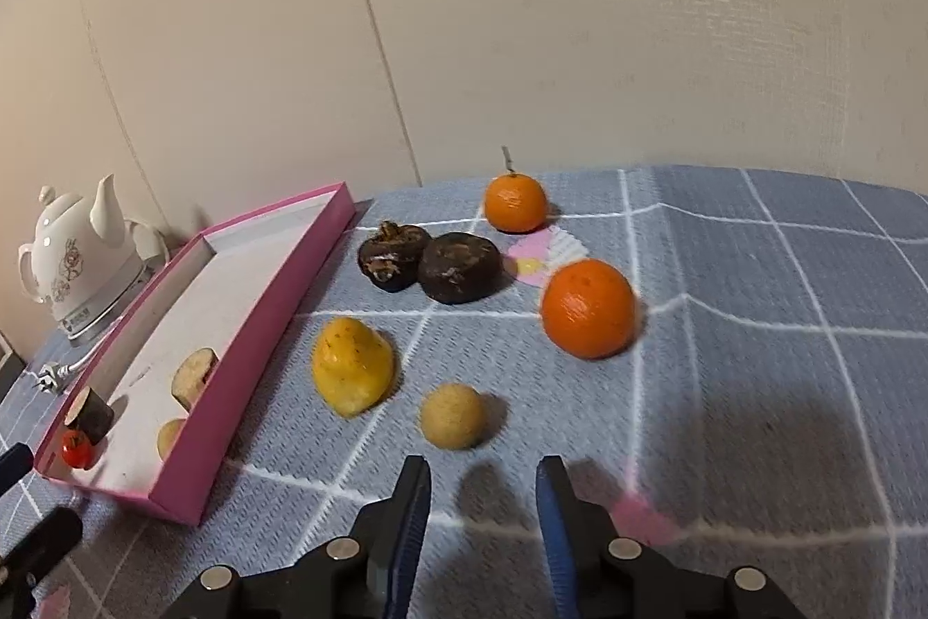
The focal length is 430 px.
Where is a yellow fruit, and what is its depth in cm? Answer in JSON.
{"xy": [351, 366], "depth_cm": 17.0}
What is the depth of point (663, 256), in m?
0.21
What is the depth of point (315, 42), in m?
0.28
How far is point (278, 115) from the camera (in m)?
0.34
